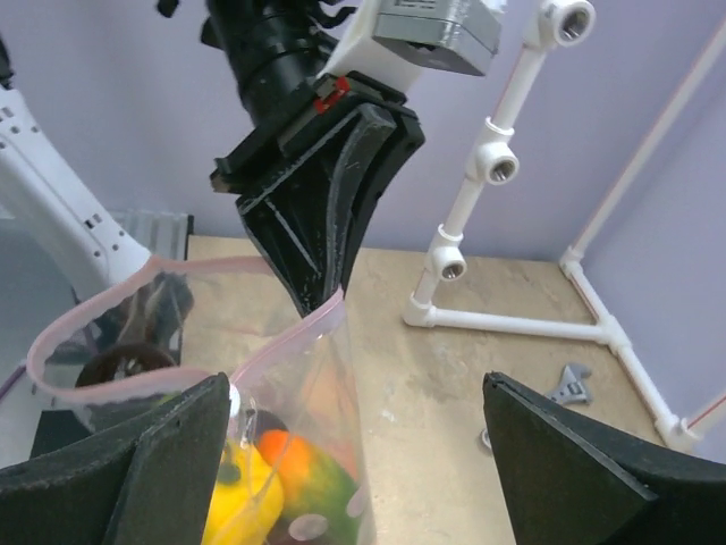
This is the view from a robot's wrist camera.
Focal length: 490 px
What is the distance between the camera and pixel column 478, row 248? -> In this image, the depth of pixel column 478, row 248 is roughly 943 mm.
dist pixel column 379, row 341 to pixel column 36, row 133? -> Pixel column 379, row 341 and pixel column 36, row 133 are 469 mm apart.
Which one's further back, pixel column 596, row 242 or pixel column 571, row 408? -> Of the two, pixel column 596, row 242 and pixel column 571, row 408, the farther is pixel column 596, row 242.
